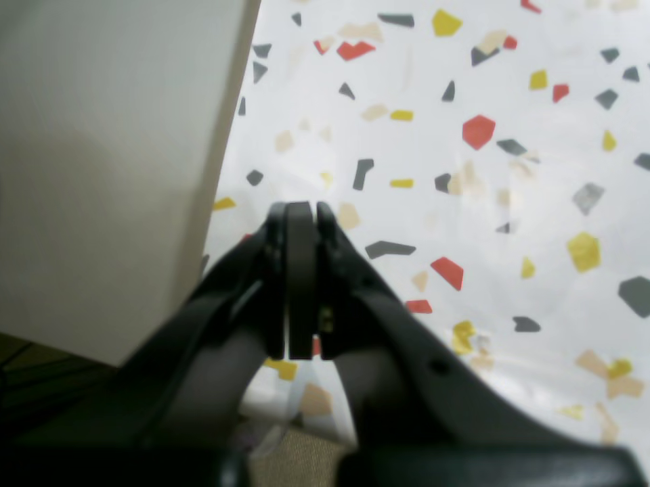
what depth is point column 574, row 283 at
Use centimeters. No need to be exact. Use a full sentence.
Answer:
In this image, the depth of point column 574, row 283 is roughly 15 centimeters.
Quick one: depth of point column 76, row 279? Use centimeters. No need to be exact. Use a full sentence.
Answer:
In camera coordinates, point column 76, row 279 has a depth of 18 centimeters.
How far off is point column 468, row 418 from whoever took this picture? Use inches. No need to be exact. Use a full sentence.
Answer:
Measured from the camera, point column 468, row 418 is 2 inches away.
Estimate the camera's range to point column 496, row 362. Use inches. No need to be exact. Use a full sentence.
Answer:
Measured from the camera, point column 496, row 362 is 6 inches away.
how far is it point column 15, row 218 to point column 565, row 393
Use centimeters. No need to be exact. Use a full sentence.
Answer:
Point column 15, row 218 and point column 565, row 393 are 27 centimeters apart.
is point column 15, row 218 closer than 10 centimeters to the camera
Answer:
no
